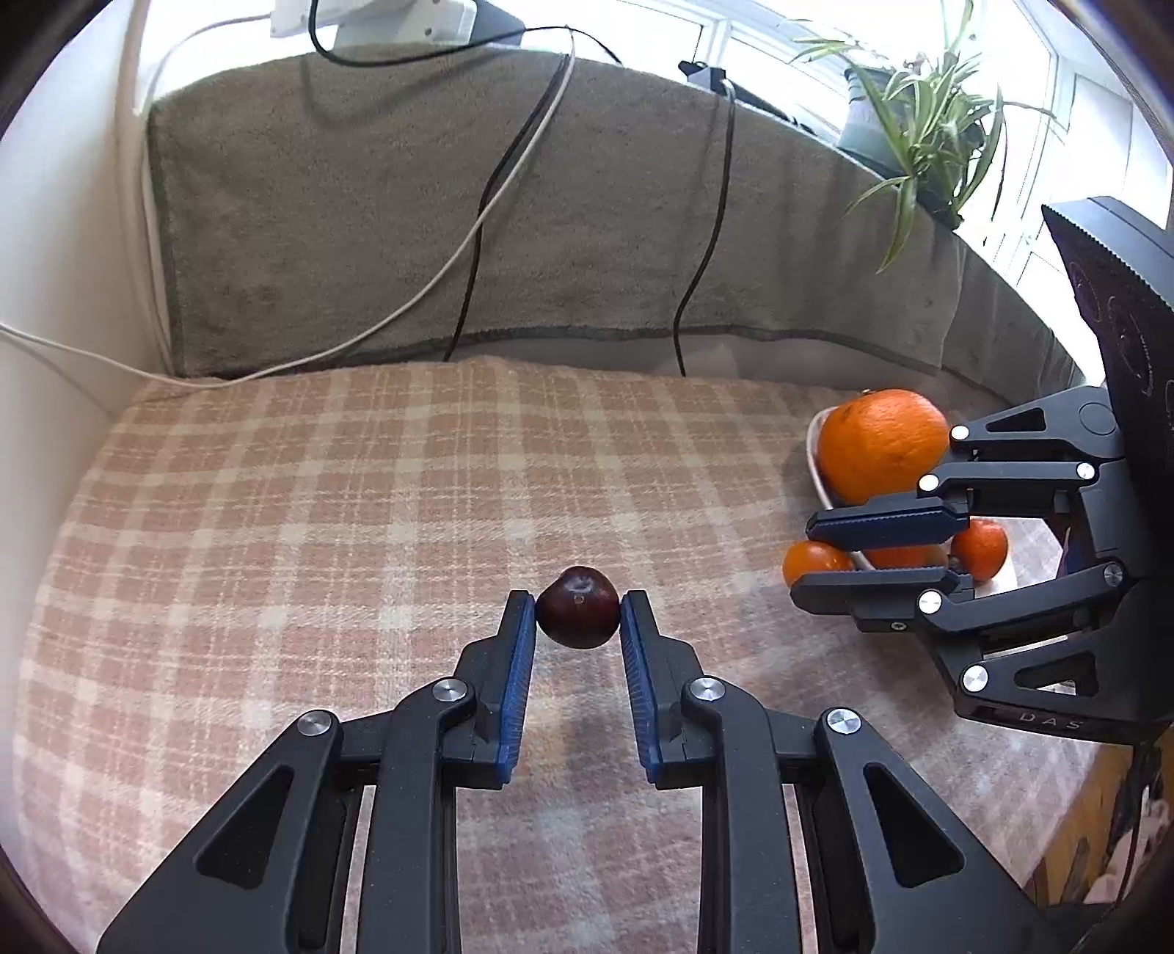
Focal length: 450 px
Ignore everything else; how wide is the dark cherry at (577, 607)? Measure in m. 0.023 m
Where along the depth axis is the dark cherry at (577, 607), counting from the camera? Measure in m. 0.116 m
